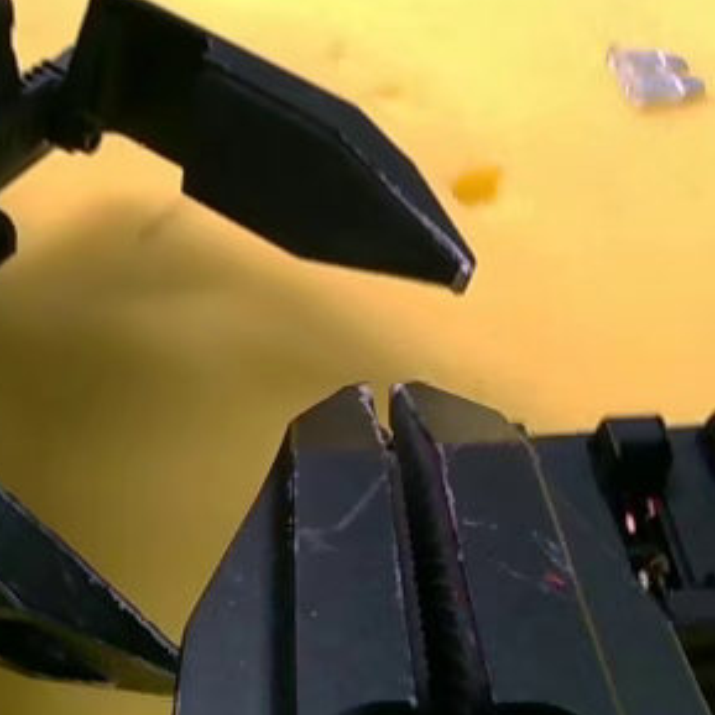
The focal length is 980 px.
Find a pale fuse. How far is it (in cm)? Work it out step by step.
Pixel: (654, 75)
Edges: (615, 75), (703, 84)
Apparent size = √((703 − 615)² + (84 − 75)²) = 88 px
Real size ≈ 2.1 cm
Distance = focal length × real size ÷ apparent size = 980 × 2.1 ÷ 88 = 23.4 cm
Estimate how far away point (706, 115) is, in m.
0.23
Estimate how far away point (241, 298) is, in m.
0.18
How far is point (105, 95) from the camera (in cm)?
17.0
